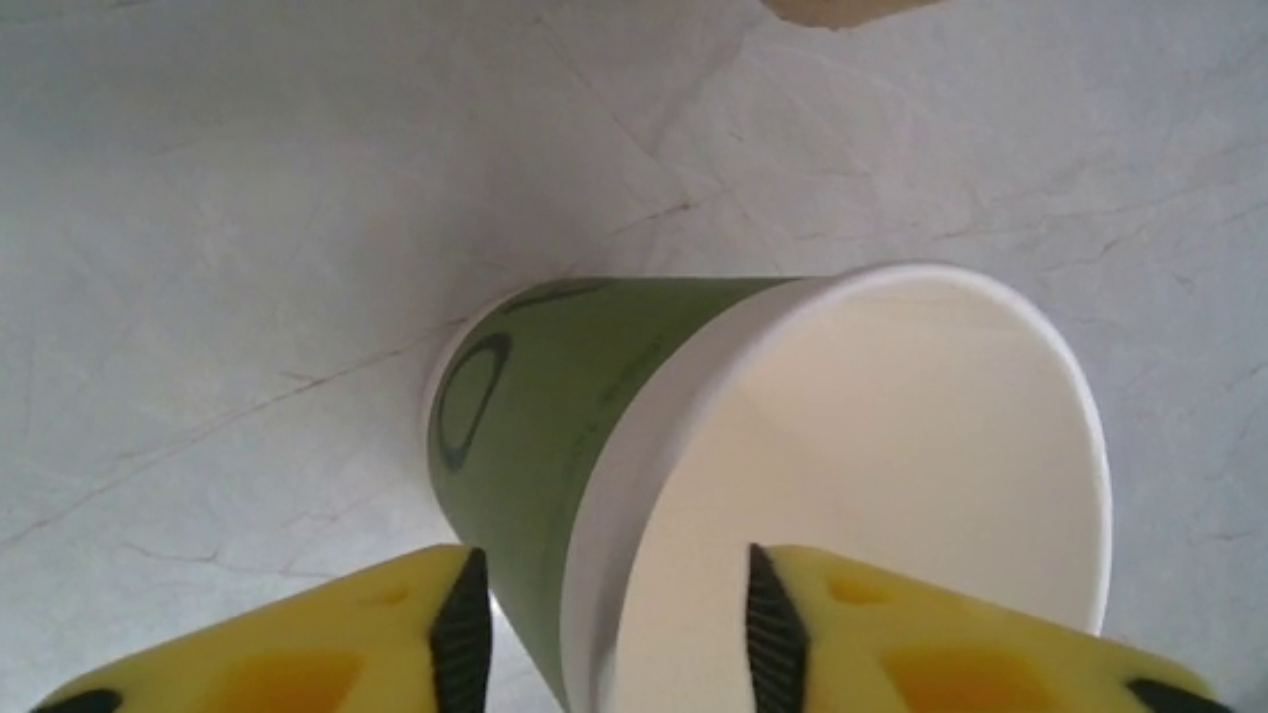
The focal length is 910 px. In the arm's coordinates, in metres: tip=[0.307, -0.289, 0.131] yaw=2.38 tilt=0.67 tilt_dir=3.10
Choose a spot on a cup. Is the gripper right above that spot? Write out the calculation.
Cup: pixel (877, 491)
Spot straight below the gripper: (605, 584)
Error right in the image ~ 0.078 m
Error up in the image ~ -0.012 m, ignoring height (the point only appears above the landing spot because of the viewpoint)
Image right, in the arm's axes = (cos(yaw), sin(yaw)) = (cos(2.38), sin(2.38)) = (-0.724, 0.690)
Image up, in the arm's axes = (-sin(yaw), cos(yaw)) = (-0.690, -0.724)
Move = error right * image right + error up * image up = 0.078 * (-0.724, 0.690) + (-0.012) * (-0.690, -0.724) = (-0.048, 0.063) m
Goal = tip + move = (0.307, -0.289) + (-0.048, 0.063) = (0.259, -0.226) m
Length of the move = sqrt((-0.048)**2 + 0.063**2) = 0.079 m
Lined up (within 0.02 m)? 0.079 >= 0.02, so no
